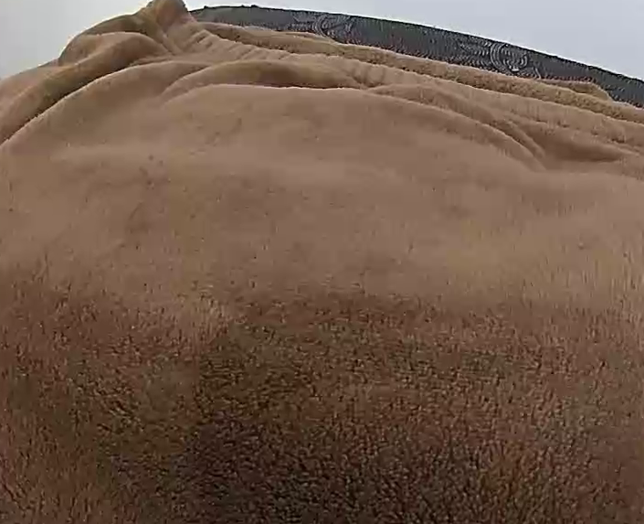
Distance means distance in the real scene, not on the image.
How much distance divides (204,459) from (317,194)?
0.242 ft

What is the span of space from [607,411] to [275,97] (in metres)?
0.150

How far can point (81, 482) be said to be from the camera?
0.110 metres

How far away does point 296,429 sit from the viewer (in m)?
0.104

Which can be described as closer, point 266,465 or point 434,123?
point 266,465

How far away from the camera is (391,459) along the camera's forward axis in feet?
0.317

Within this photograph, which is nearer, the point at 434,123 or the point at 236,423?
the point at 236,423

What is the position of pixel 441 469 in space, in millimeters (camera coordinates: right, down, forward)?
(21, 37, 93)

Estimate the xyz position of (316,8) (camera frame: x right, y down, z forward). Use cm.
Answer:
(-1.6, -23.7, 49.1)

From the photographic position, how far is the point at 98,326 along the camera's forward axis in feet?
0.411

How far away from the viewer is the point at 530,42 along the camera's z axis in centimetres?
38.7

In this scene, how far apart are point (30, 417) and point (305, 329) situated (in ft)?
0.233

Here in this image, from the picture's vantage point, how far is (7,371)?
126mm

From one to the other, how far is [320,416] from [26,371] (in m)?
0.077

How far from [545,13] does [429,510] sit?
0.389m

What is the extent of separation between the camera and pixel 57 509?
108 millimetres

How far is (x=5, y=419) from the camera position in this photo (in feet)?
0.397

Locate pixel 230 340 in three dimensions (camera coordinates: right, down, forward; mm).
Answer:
(-19, 16, 117)

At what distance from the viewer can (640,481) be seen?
87mm
